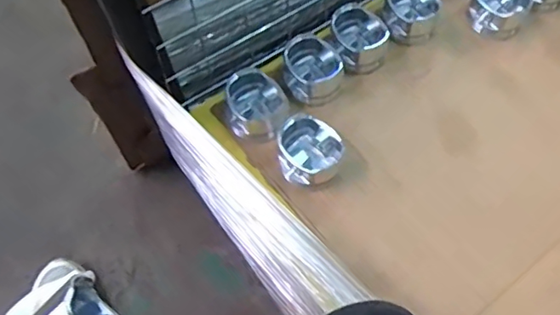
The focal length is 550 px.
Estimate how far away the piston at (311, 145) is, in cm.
65.2
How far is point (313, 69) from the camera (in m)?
0.678
